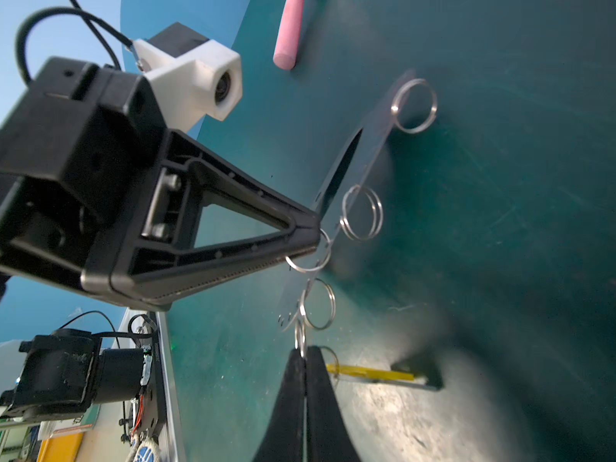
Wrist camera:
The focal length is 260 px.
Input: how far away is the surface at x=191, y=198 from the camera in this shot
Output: 4.2 inches
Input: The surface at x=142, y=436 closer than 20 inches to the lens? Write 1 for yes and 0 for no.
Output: 1
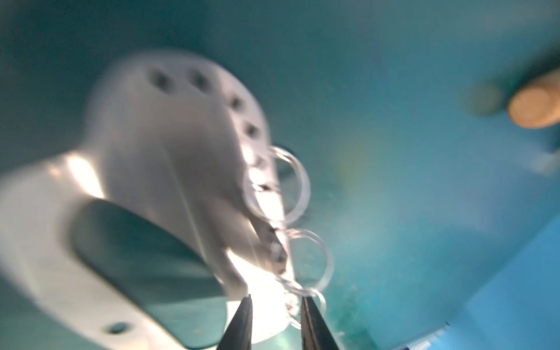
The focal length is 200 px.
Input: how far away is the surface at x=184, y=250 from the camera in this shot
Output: 2.8 inches
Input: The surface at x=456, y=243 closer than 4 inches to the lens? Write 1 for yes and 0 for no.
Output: 0
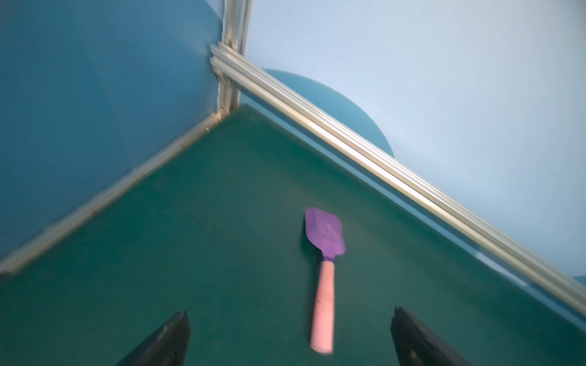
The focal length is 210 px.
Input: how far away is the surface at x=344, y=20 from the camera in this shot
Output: 12.0 inches
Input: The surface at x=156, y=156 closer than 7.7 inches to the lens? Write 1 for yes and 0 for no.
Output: 0
